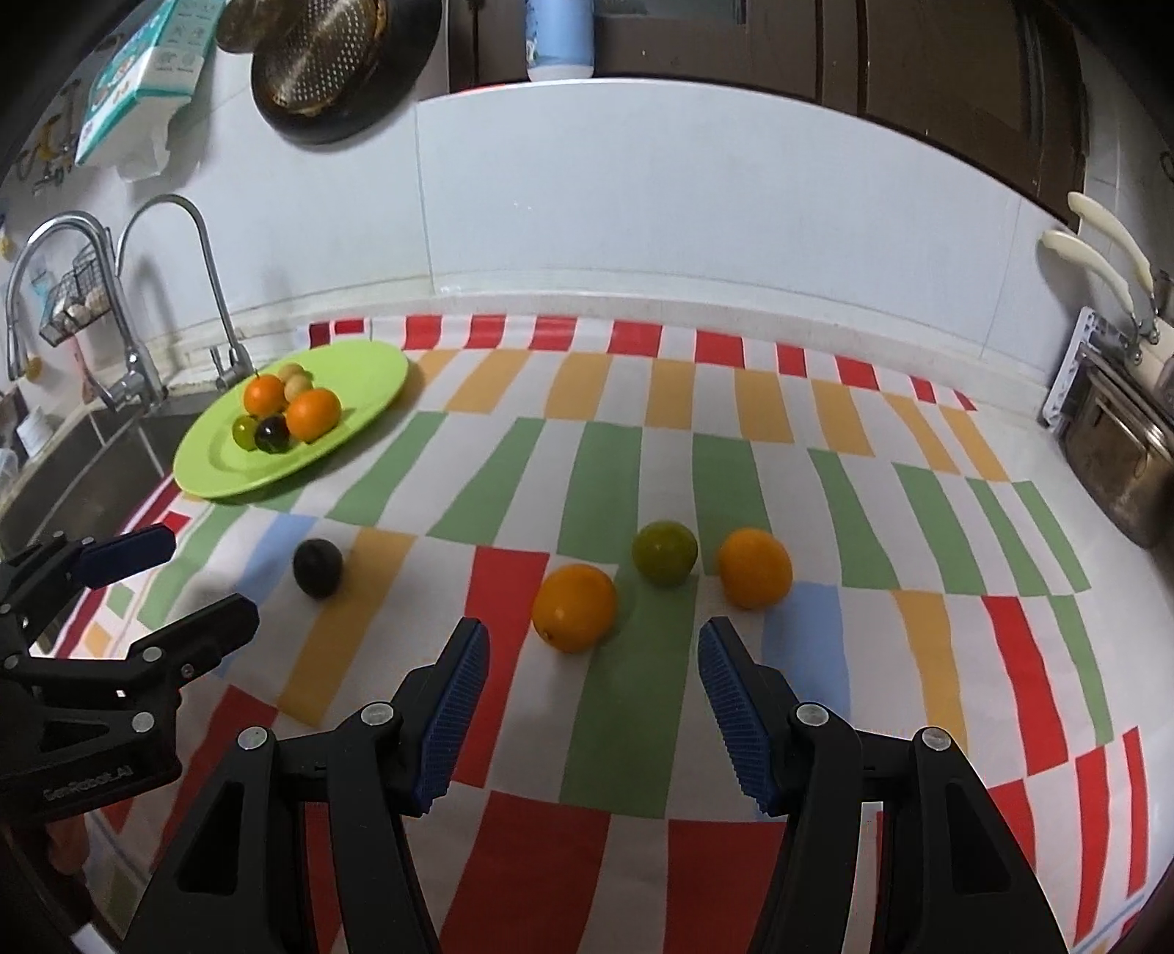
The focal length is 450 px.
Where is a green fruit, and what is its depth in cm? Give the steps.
Position in the image: (665, 552)
Endpoints: (635, 535), (692, 569)
Size in pixels = √((692 - 635)² + (569 - 535)²) = 66 px
Physical size ≈ 2.8 cm
Depth = focal length · physical size / size in pixels = 450 · 2.8 / 66 = 19.1 cm
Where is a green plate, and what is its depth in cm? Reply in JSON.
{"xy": [221, 470], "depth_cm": 24.7}
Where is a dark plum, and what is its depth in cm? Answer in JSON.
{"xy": [318, 567], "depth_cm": 18.1}
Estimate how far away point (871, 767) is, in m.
0.06
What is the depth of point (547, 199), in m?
0.33
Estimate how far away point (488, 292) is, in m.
0.39
